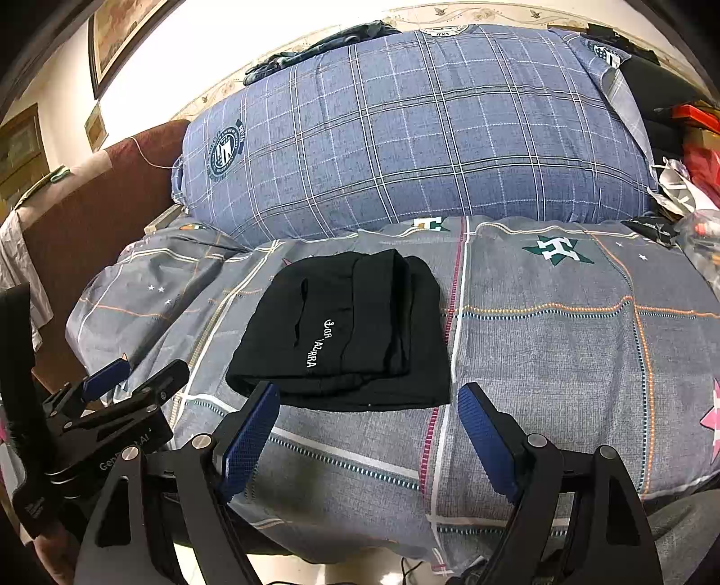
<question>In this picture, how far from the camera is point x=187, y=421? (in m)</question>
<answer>Point x=187, y=421 sits about 0.274m away.</answer>
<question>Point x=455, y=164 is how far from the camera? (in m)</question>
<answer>0.453m from the camera.</answer>
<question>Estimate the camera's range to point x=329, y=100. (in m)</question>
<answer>0.468m.</answer>
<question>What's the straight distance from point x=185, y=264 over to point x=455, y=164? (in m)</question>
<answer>They're about 0.643m apart.</answer>
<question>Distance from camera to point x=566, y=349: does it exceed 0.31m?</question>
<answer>No.</answer>
